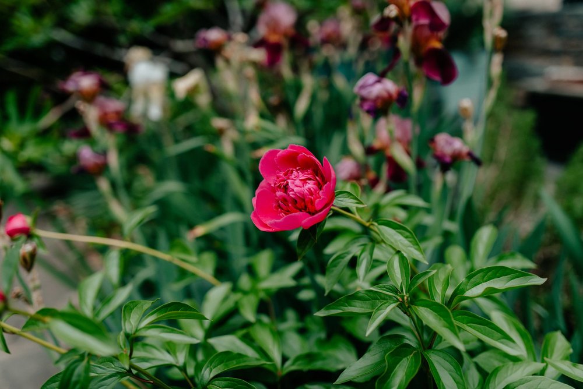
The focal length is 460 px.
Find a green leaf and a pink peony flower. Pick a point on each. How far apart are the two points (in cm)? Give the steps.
Green leaf: at (491, 282), depth ~ 40.9 cm
Pink peony flower: at (292, 190), depth ~ 42.0 cm
Gap across the image ~ 19.4 cm
Depth gap = 42.0 - 40.9 = 1.1 cm
Total distance = sqrt(gap across the image**2 + depth gap**2) = sqrt(19.4**2 + 1.1**2) = 19.4 cm
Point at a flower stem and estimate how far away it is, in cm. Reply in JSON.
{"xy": [129, 246], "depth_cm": 58.0}
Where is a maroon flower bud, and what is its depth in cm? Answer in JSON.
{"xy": [450, 151], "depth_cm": 63.1}
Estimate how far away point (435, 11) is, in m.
0.58
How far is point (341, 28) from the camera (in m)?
1.11
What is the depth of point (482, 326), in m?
0.41
